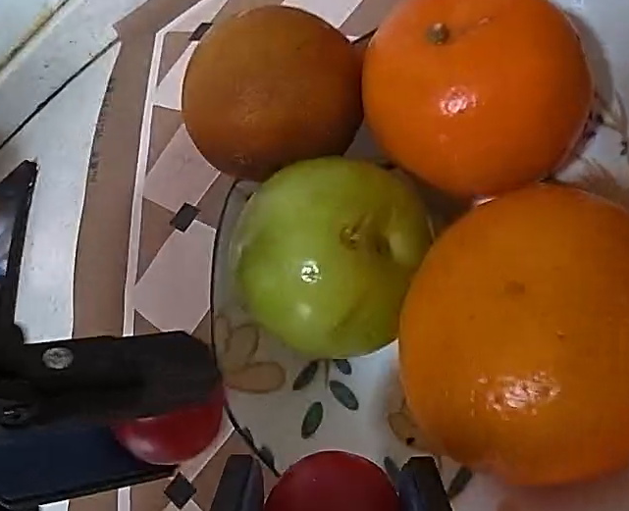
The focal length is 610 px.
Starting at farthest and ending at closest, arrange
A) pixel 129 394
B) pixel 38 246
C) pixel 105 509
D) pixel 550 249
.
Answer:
pixel 38 246 → pixel 105 509 → pixel 129 394 → pixel 550 249

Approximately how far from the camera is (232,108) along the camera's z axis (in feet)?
0.533

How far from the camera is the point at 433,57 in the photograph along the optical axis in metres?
0.140

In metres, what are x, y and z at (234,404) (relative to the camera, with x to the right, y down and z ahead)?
(-0.024, 0.044, 0.177)

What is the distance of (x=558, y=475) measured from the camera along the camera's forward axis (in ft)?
0.348

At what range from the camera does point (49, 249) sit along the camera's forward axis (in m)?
0.352

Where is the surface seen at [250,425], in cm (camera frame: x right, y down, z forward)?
(-1.9, 4.9, 17.2)

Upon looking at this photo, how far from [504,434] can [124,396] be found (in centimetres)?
8.1

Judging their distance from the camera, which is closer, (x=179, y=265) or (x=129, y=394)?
(x=129, y=394)

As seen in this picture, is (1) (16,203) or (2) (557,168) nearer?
(2) (557,168)

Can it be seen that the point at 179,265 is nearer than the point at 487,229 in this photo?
No

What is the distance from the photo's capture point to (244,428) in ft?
0.561

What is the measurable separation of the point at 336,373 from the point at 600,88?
11.8cm

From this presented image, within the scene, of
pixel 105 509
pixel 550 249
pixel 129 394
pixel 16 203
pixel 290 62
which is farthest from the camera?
pixel 16 203

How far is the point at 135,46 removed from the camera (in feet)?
1.202

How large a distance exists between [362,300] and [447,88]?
0.054 m

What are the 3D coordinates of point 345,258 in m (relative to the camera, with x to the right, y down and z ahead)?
(0.007, 0.001, 0.137)

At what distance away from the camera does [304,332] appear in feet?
0.484

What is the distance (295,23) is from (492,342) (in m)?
0.106

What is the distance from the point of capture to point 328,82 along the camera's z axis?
160 mm

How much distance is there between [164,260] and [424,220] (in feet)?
0.512

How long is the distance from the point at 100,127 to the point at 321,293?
26.9 centimetres

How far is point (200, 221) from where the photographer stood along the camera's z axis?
263mm
